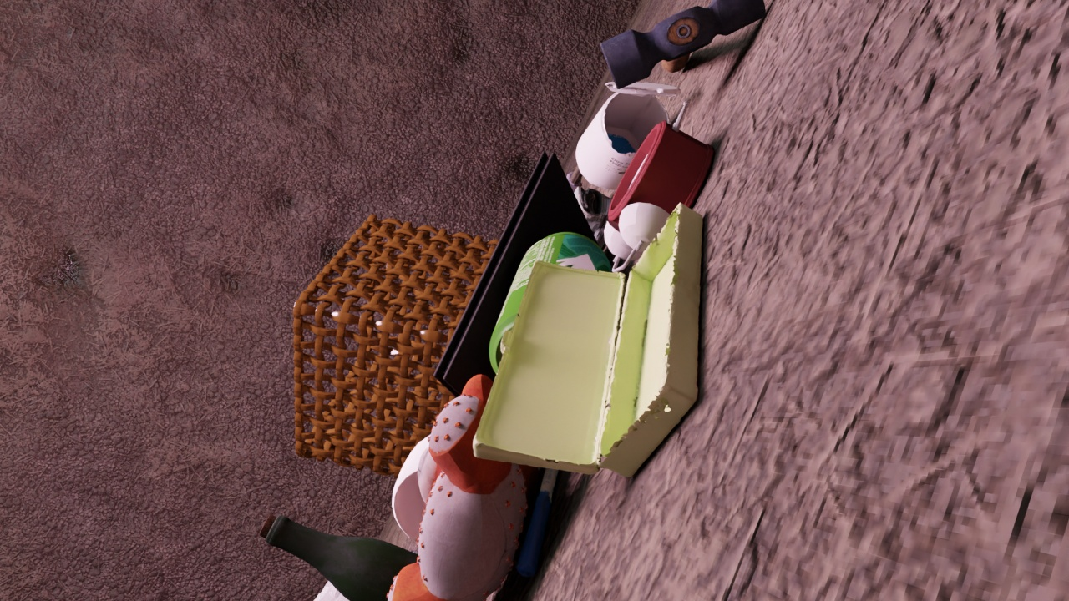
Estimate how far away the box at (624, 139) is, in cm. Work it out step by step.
Endpoints: (647, 82), (594, 189)
Real size: about 11.9 cm
Size in the image = sqrt((647 - 594)^2 + (189 - 82)^2) = 119 px
Focal length: about 770 px
Distance from the camera = focal length * real size / size in the image = 770 * 11.9 / 119 = 77.0 cm
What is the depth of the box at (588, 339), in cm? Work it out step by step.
Endpoints: (701, 216), (476, 456)
Real size: about 19.2 cm
Size in the image = sqrt((701 - 476)^2 + (456 - 216)^2) = 329 px
Distance from the camera = focal length * real size / size in the image = 770 * 19.2 / 329 = 44.9 cm
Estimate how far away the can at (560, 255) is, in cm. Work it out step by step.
Endpoints: (489, 358), (607, 256)
Real size: about 12.6 cm
Size in the image = sqrt((607 - 489)^2 + (358 - 256)^2) = 156 px
Distance from the camera = focal length * real size / size in the image = 770 * 12.6 / 156 = 62.2 cm
